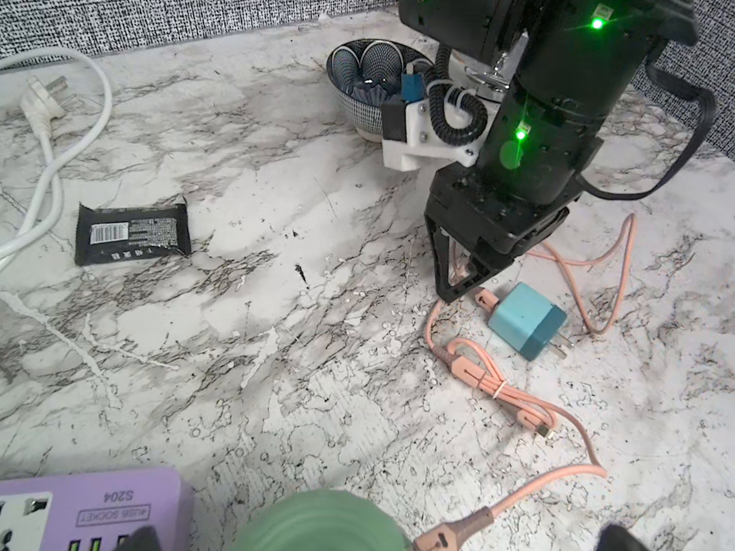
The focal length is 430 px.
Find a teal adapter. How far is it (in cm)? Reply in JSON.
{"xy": [527, 321], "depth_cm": 32.0}
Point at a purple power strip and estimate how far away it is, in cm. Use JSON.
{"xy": [99, 505], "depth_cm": 21.4}
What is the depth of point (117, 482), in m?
0.221
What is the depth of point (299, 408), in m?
0.286
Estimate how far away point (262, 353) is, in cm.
30.3
